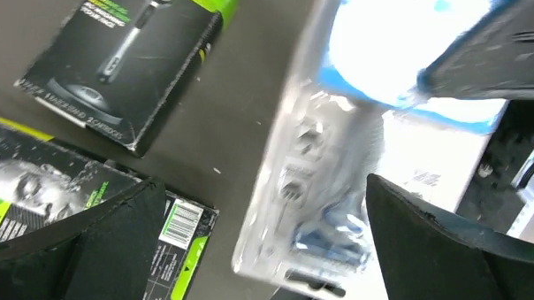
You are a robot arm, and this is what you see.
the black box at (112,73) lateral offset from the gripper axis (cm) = left by 11.9
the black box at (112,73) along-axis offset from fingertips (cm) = 13.0
